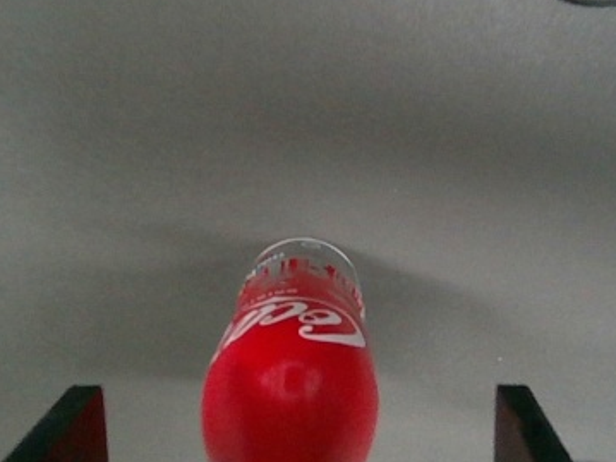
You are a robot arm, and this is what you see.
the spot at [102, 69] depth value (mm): 273
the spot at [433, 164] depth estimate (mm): 281
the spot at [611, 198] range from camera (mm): 284
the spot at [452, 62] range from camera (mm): 271
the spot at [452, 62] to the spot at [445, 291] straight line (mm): 99
